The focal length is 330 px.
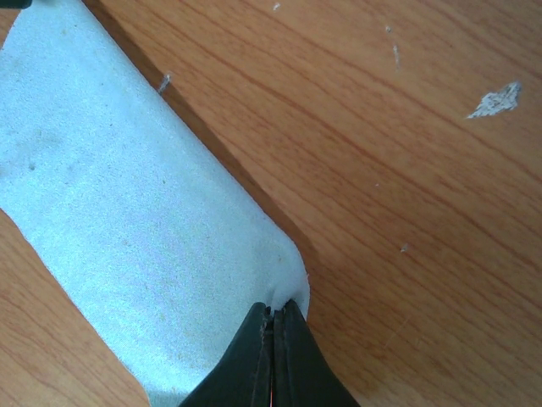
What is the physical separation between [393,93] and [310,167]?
3.0 cm

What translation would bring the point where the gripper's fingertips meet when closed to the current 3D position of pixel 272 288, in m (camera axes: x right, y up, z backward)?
(-0.001, 0.007, 0.000)

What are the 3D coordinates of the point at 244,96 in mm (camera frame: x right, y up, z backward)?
(-8, 31, -98)

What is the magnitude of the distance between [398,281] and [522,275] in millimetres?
30

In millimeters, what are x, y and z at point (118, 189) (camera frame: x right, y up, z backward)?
(-49, 4, -106)

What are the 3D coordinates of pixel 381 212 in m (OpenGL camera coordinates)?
(0.030, -0.003, -0.091)

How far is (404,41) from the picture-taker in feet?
0.289

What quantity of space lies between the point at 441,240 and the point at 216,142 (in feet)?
0.228

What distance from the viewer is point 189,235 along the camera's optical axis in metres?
0.102

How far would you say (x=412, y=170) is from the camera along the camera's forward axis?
0.089 m

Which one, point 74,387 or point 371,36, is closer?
point 371,36

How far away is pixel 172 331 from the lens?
10.5cm

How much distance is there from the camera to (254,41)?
97 millimetres

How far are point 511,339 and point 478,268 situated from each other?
0.020 metres

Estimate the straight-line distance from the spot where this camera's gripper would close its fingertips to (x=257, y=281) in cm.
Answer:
1.1

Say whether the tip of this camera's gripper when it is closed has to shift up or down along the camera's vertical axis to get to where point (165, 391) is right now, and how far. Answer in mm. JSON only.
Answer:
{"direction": "down", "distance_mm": 29}

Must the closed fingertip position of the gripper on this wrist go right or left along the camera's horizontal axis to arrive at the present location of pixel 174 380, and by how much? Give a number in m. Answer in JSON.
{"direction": "left", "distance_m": 0.032}

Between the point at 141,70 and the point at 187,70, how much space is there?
16mm

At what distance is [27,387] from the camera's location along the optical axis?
0.119 m

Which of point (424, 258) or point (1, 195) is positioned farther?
point (1, 195)

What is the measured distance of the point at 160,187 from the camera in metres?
0.103

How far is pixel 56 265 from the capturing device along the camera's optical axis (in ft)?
0.375

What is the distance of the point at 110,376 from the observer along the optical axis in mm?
112

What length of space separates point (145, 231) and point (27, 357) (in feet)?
0.226
